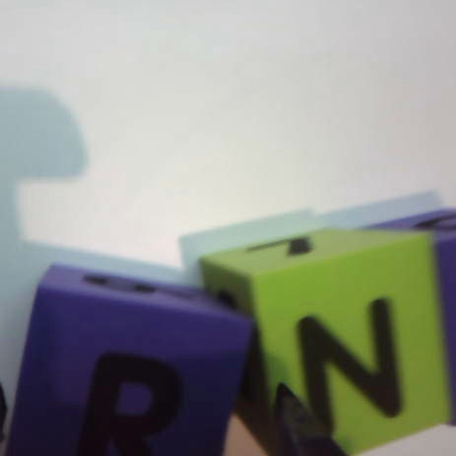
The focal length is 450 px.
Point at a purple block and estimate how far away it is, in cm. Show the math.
Pixel: (132, 367)
Endpoints: (22, 358), (236, 394)
Apparent span = √((236 − 22)² + (394 − 358)²) = 217 px
Actual span ≈ 4.8 cm
Depth = focal length × actual span / apparent span = 450 × 4.8 / 217 = 10.0 cm
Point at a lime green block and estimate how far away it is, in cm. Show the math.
Pixel: (341, 283)
Endpoints: (252, 360), (439, 319)
Apparent span = √((439 − 252)² + (360 − 319)²) = 191 px
Actual span ≈ 4.9 cm
Depth = focal length × actual span / apparent span = 450 × 4.9 / 191 = 11.5 cm
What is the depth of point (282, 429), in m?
0.092
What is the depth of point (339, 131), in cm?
16.0
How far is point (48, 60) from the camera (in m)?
0.138
